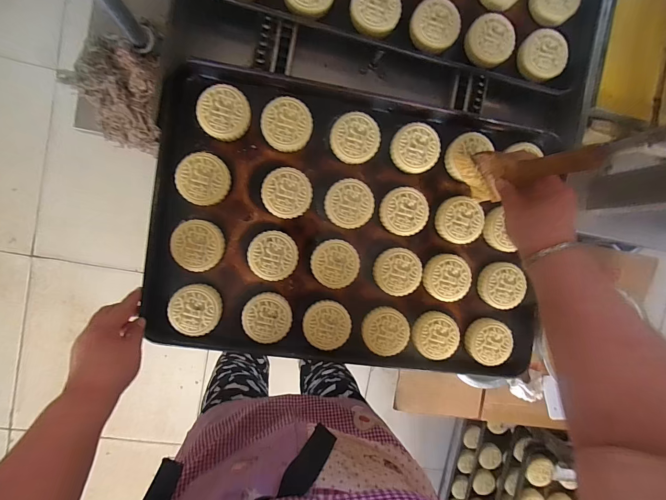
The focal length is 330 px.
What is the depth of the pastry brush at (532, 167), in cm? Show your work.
Opposite edges: (458, 165), (609, 155)
Real size across the line of sight ≈ 18.3 cm
Apparent size = √((609 − 458)² + (165 − 155)²) = 151 px
Depth = focal length × real size ÷ apparent size = 330 × 18.3 ÷ 151 = 40.0 cm
